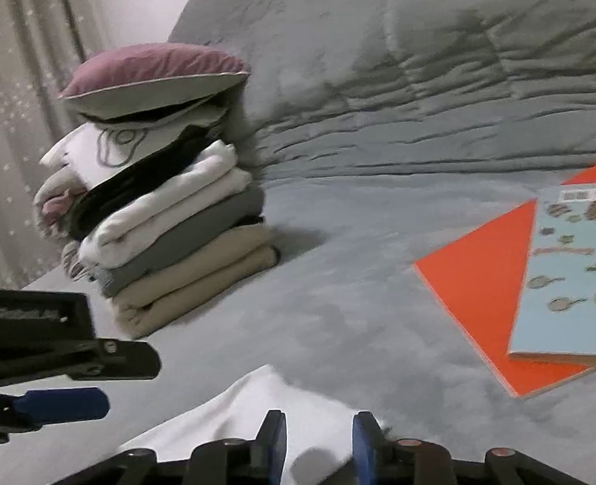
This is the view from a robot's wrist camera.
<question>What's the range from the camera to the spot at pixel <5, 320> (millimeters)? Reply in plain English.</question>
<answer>Along the camera's viewing axis, the spot at pixel <5, 320> is 119 millimeters out.</answer>
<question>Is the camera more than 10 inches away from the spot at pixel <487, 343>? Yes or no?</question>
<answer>no</answer>
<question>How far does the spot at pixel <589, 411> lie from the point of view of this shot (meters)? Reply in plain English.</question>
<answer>Along the camera's viewing axis, the spot at pixel <589, 411> is 0.138 meters out.</answer>
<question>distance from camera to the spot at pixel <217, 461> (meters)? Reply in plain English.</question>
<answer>The camera is separated from the spot at pixel <217, 461> by 0.079 meters.</answer>
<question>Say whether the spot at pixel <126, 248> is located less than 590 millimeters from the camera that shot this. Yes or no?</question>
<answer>yes</answer>
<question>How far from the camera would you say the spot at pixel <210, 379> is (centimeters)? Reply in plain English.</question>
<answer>From where the picture was taken, the spot at pixel <210, 379> is about 27.3 centimeters away.</answer>
